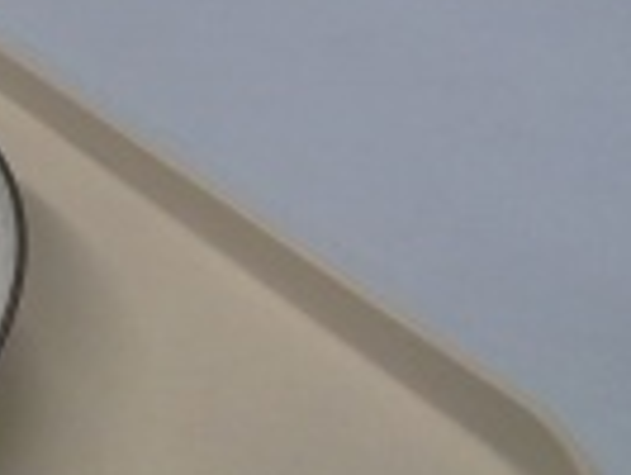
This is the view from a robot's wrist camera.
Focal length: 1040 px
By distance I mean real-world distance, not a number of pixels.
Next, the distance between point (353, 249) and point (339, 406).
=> roughly 5.3 centimetres
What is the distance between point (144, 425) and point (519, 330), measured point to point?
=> Around 9.1 centimetres, point to point.
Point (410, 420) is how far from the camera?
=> The camera is 23.1 centimetres from point (410, 420).
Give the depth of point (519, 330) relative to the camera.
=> 25.5 centimetres, roughly.
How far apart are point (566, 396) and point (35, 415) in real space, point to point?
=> Just about 11.8 centimetres.
